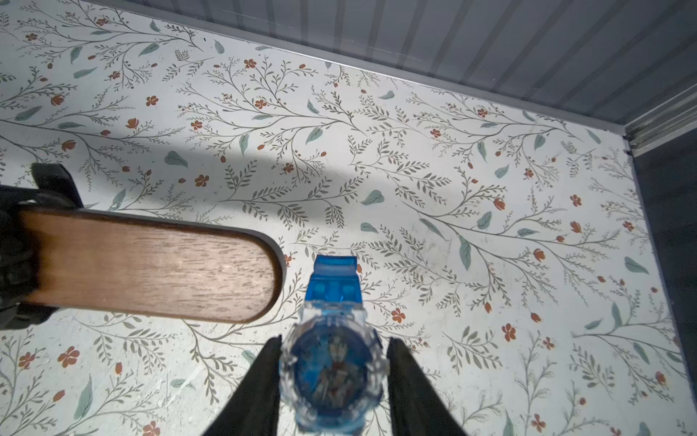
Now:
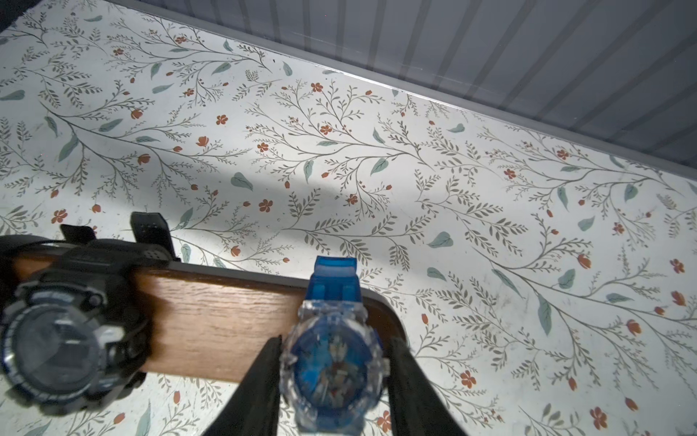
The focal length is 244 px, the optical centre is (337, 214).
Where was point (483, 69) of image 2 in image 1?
[407, 38]
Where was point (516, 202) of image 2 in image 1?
[441, 158]
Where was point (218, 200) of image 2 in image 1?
[152, 179]
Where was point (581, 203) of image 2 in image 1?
[497, 154]
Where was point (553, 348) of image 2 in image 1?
[471, 280]
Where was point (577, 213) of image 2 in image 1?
[494, 163]
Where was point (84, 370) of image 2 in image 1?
out of view
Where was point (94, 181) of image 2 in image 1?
[14, 171]
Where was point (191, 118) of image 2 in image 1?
[119, 101]
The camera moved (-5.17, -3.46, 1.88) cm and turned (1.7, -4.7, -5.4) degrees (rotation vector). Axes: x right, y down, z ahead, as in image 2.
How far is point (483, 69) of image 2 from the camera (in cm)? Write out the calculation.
Same point in image 1: (407, 38)
Lens distortion: small, but non-square pixels can throw off triangulation
Depth by eye ≈ 36.1 cm
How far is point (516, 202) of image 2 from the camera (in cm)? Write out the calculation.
Same point in image 1: (441, 158)
Lens distortion: small
Without the rotation = (441, 158) rotated by (-1.7, 4.7, 5.4) degrees = (470, 175)
Parallax in x = 470 − 516 = -46 px
Pixels from centre = 470 − 337 = 133 px
Depth = (focal length × move right − pixels from centre × move ahead) / parallax = (244 × (-5.17) − 133 × 1.88) / (-46) = (-1261.48 − 250.04) / (-46) = -1511.52 / (-46) = 32.9 cm
